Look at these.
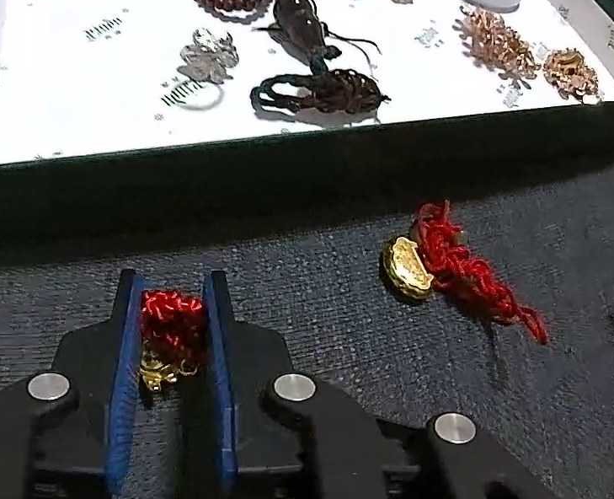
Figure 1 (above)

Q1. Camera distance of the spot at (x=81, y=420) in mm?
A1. It's 73 mm away.

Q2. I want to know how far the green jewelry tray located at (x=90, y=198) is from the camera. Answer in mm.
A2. The depth is 126 mm.

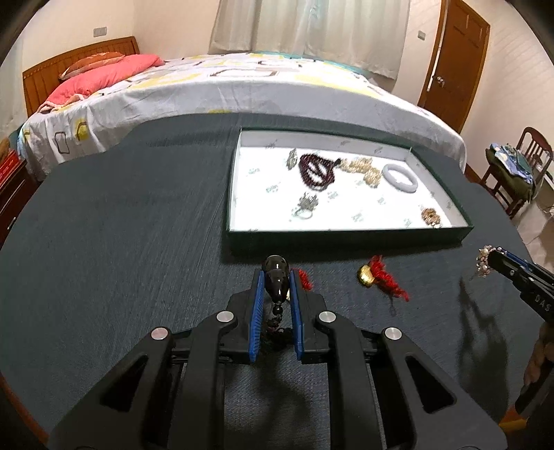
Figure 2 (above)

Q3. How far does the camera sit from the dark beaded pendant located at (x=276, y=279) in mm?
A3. That's 118 mm.

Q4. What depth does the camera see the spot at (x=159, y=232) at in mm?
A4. The spot at (x=159, y=232) sits about 199 mm away.

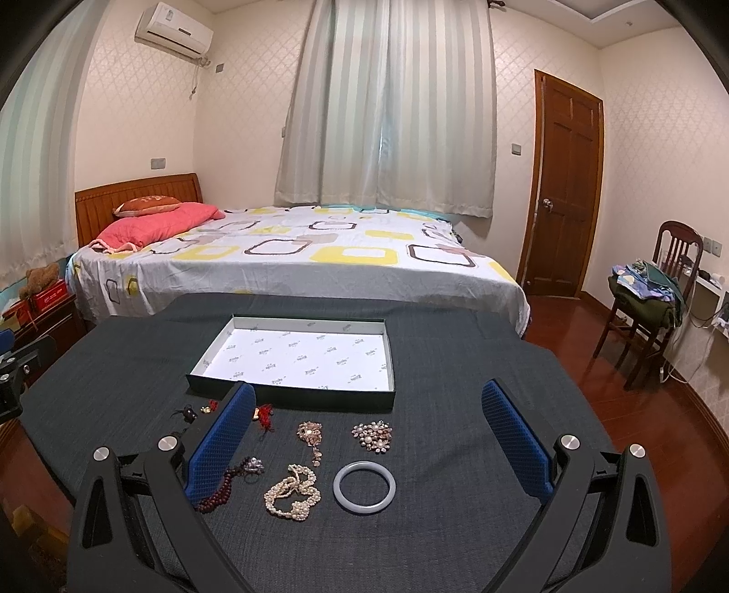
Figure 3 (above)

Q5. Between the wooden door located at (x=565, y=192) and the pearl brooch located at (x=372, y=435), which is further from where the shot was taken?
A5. The wooden door lies farther out.

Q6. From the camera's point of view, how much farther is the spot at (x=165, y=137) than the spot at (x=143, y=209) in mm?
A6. 352 mm behind.

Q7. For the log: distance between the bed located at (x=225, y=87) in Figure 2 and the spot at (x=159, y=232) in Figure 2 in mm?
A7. About 449 mm.

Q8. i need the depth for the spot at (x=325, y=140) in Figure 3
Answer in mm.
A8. Depth: 1763 mm.

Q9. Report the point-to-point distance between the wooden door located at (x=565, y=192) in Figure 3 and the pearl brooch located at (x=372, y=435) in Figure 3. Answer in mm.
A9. About 2498 mm.

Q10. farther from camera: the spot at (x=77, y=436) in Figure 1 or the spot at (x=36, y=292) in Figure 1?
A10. My answer is the spot at (x=36, y=292) in Figure 1.

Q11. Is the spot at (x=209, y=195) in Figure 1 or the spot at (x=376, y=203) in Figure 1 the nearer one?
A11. The spot at (x=209, y=195) in Figure 1, I think.

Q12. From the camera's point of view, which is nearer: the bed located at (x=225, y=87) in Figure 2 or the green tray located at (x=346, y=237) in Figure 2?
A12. The green tray sits closer.

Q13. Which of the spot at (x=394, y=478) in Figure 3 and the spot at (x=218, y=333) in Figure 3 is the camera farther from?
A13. Looks like the spot at (x=218, y=333) in Figure 3.

